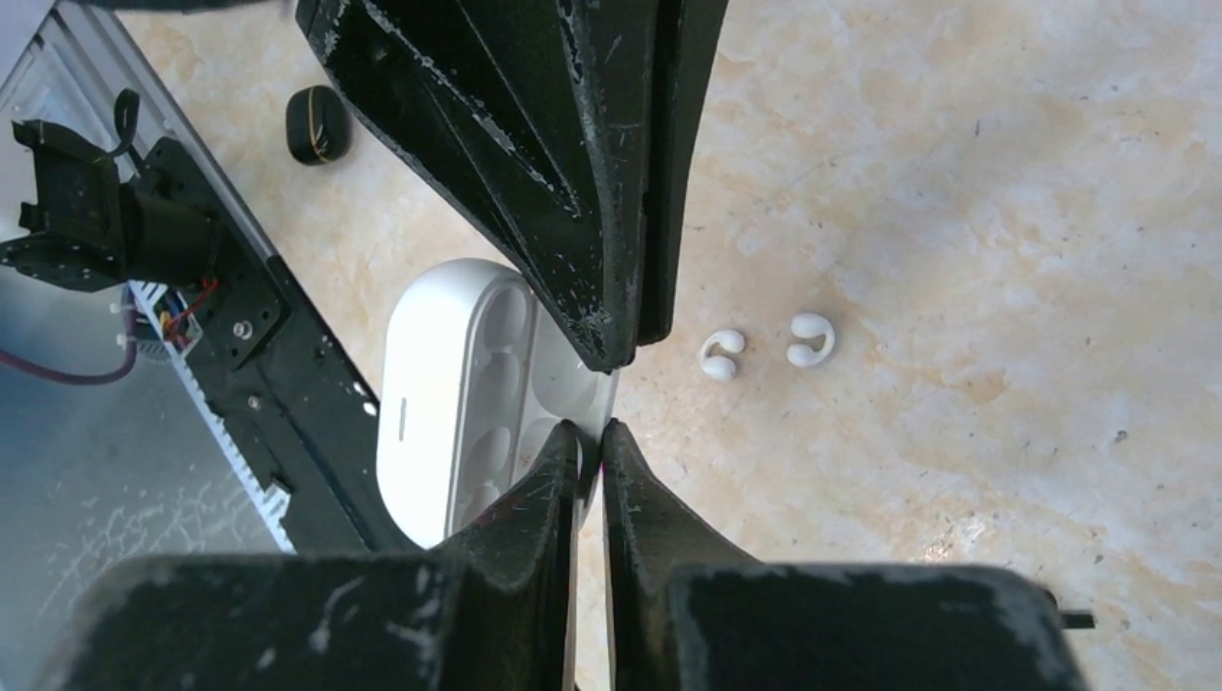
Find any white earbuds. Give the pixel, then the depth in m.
(722,353), 0.342 m
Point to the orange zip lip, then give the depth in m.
I don't see any orange zip lip in this image.
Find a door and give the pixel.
This photo doesn't show any door.
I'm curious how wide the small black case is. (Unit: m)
In reality, the small black case is 0.044 m wide.
